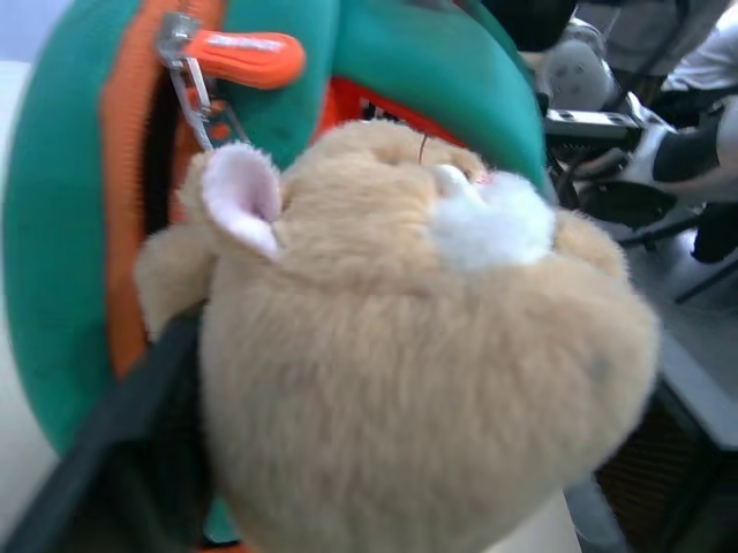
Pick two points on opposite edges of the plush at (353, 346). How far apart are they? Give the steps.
Physical span ≈ 7.0 cm
Opposite edges: (203, 414), (607, 233)
Span in pixels = √((607 − 203)² + (414 − 233)²) = 443 px
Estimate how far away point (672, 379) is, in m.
0.062
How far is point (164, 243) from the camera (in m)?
0.077
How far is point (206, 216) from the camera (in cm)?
6.1
